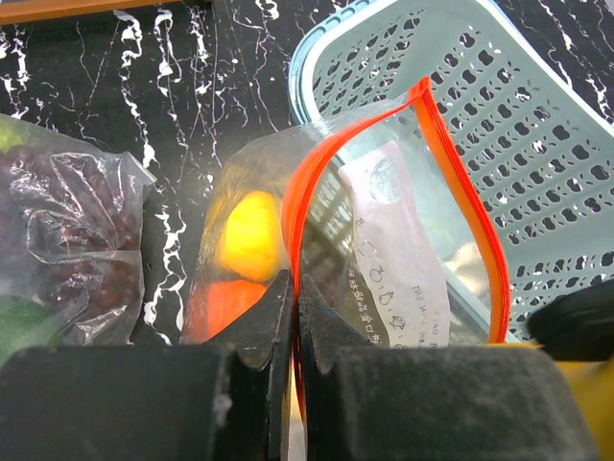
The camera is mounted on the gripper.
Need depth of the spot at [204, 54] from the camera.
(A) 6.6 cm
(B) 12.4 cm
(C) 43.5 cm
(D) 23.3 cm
(C)
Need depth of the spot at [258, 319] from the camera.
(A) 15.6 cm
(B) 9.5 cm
(B)
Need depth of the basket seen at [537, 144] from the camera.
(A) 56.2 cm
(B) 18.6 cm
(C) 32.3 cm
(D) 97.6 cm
(C)
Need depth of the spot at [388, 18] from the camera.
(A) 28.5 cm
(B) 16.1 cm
(A)
